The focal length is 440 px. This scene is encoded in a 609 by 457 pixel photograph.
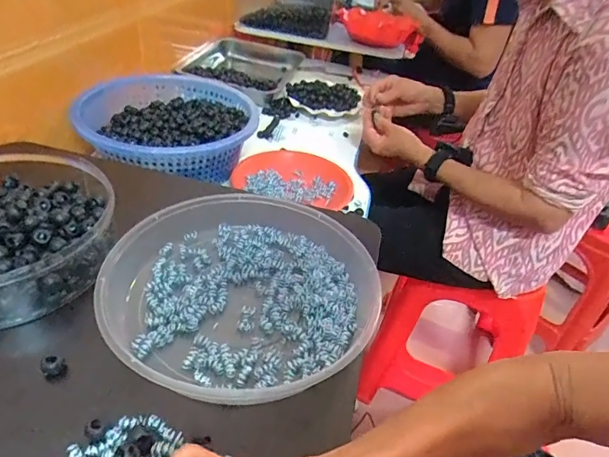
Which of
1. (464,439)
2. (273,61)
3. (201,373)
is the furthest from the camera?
(273,61)

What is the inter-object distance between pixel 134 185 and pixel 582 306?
3.975 feet

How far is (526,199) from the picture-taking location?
68.5cm

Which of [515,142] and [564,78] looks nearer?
[564,78]

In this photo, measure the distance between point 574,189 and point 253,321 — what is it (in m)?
0.52

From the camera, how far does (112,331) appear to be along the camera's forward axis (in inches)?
13.01

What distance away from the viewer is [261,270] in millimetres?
423

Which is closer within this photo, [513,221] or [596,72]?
[596,72]

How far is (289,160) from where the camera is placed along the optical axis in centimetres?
78.6

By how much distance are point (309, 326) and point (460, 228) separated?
1.678ft

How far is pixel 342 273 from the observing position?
0.43 meters

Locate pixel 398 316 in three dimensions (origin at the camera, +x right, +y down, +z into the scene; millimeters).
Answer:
(208, 195, 967)

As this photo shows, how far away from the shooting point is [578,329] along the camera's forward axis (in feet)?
4.15

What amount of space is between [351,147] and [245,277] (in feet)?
1.82

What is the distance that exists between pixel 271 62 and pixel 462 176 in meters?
0.69

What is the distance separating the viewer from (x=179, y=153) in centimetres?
61.6

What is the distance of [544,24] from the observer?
599 mm

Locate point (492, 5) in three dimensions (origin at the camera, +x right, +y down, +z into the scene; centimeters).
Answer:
(37.6, -44.5, 87.4)

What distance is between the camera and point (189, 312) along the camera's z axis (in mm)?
373

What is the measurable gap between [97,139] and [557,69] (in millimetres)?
627

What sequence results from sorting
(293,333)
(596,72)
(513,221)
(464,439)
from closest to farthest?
1. (464,439)
2. (293,333)
3. (596,72)
4. (513,221)

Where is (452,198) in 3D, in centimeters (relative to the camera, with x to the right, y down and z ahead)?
(28.0, -5.7, 82.5)

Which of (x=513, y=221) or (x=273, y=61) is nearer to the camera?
(x=513, y=221)
